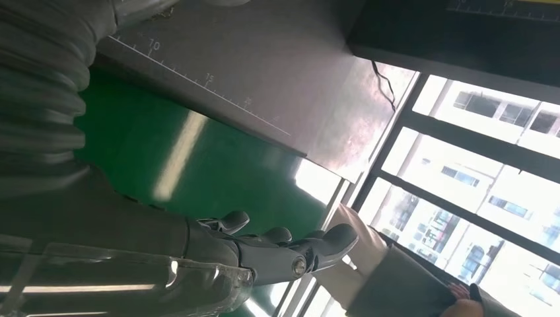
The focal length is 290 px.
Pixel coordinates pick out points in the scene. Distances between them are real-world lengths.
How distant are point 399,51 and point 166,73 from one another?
0.771 feet

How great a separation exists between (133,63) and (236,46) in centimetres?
8.3

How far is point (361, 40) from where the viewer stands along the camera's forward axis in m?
0.328

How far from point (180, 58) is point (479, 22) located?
262 mm

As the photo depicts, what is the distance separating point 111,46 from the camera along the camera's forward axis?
161 mm

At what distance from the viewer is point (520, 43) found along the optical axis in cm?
23.5

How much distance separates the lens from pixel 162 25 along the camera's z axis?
0.582 ft

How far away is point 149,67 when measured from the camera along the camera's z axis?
7.15 inches

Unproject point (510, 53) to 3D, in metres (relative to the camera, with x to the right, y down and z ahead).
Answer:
(0.196, -0.092, 0.238)

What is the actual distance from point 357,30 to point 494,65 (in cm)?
15.0

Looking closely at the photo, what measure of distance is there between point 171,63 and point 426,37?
244mm

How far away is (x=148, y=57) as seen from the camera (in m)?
0.179

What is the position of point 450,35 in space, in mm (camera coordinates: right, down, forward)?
(162, -120, 268)

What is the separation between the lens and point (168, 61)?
0.189 m

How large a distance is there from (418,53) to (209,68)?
0.683 feet

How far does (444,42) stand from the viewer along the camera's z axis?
0.269m

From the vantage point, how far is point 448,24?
0.886ft

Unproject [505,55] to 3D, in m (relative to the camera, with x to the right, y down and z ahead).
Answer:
(0.193, -0.091, 0.240)
